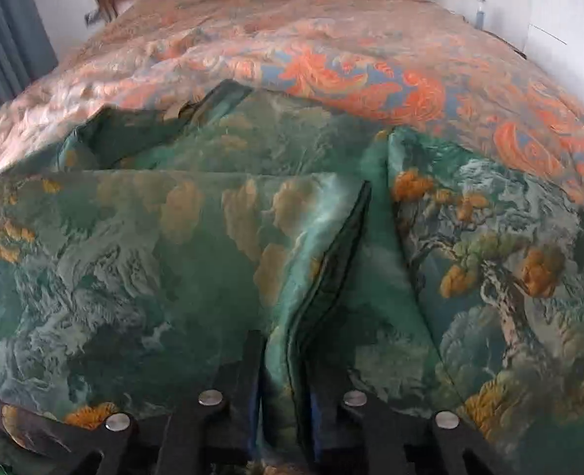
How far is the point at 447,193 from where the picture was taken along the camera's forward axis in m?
0.15

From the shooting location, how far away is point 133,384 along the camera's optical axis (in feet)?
0.31

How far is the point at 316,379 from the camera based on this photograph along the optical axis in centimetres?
8.0

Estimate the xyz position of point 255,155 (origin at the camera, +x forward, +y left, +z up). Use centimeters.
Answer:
(17.9, 2.2, 5.0)

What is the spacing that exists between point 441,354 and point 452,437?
5.2 cm

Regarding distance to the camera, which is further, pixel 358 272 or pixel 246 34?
pixel 246 34

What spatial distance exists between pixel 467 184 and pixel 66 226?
21.1 centimetres

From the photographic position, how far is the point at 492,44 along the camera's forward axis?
1.656 ft

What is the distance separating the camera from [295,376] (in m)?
0.08

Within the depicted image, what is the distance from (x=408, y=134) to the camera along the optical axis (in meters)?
0.18

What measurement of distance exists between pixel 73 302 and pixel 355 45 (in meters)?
0.53

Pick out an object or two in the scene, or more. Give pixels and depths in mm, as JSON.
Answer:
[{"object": "large green garment", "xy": [136, 264], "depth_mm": 117}]

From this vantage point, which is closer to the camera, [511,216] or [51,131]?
[511,216]

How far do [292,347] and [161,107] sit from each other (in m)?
0.31

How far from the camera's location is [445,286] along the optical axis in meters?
0.12

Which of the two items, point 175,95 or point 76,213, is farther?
point 175,95

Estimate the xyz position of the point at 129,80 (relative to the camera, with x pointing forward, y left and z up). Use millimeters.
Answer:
(406, 266, 270)

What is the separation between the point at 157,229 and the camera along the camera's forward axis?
0.13m
